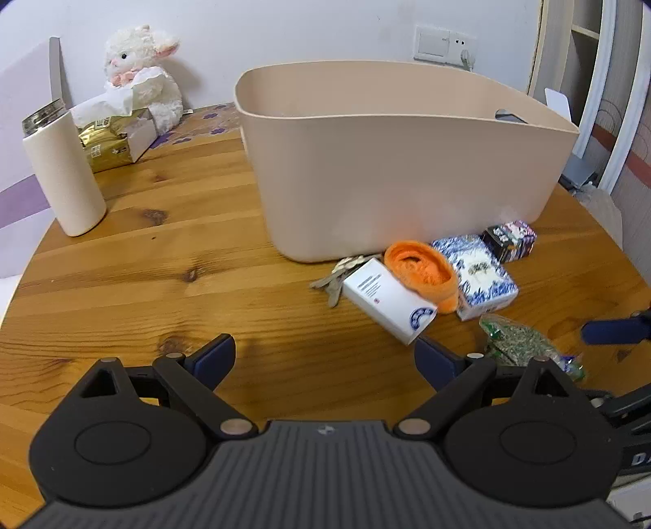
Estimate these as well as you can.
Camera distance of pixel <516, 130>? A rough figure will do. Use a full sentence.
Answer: The range from the camera to pixel <516, 130> is 16 centimetres.
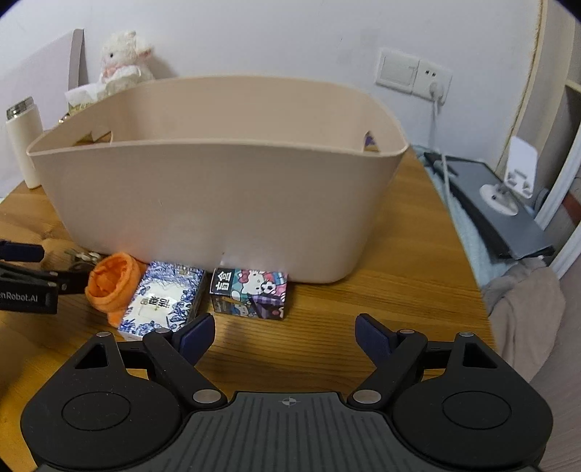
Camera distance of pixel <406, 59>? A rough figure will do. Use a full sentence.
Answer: The range from the camera to pixel <406, 59> is 44 centimetres.
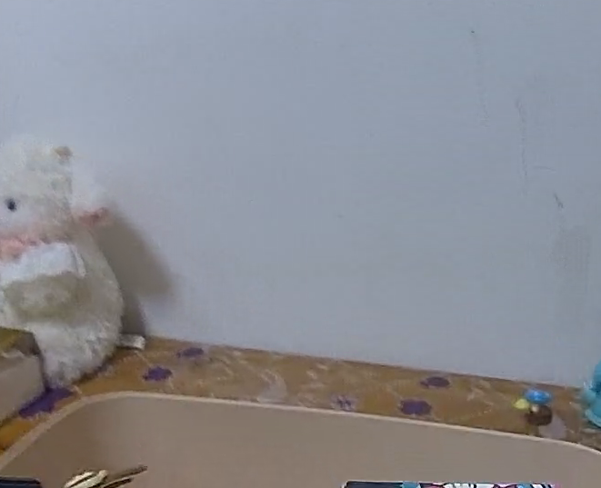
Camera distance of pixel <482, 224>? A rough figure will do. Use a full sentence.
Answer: The range from the camera to pixel <482, 224> is 61 centimetres.
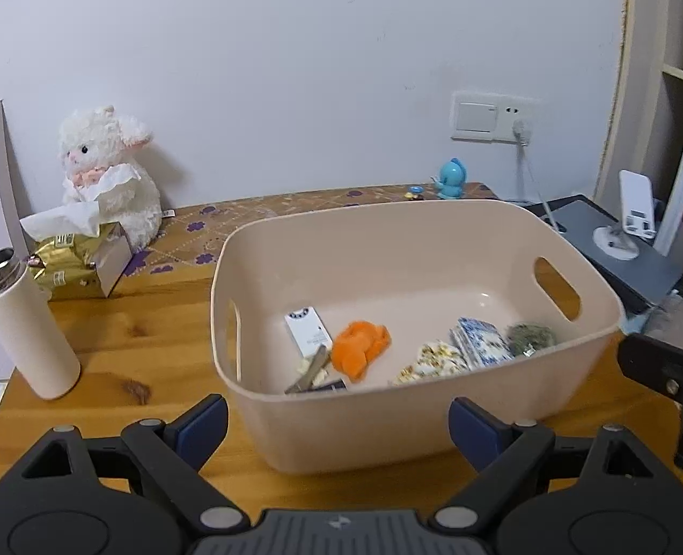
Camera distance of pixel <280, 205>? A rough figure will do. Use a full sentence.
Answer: The range from the camera to pixel <280, 205> is 65 centimetres.
